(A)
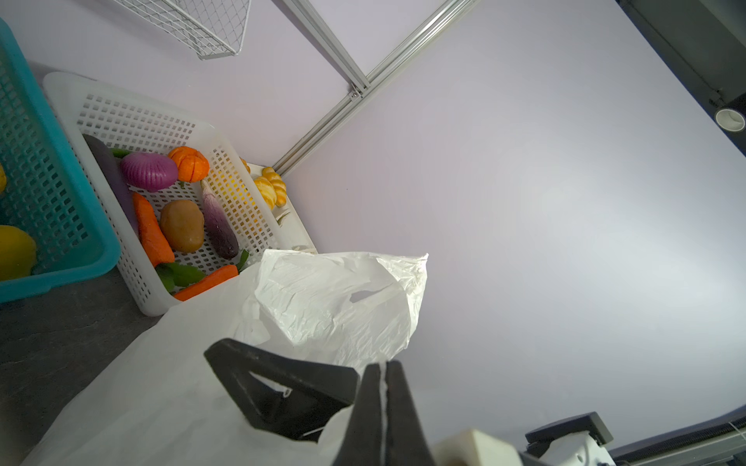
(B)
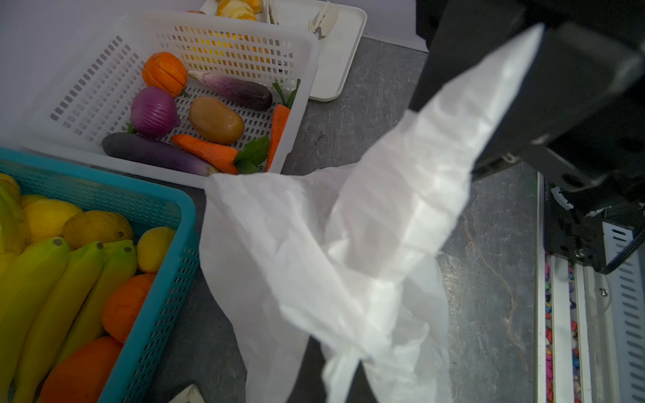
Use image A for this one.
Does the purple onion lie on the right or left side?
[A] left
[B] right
[A]
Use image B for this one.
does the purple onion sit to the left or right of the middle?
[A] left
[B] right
[A]
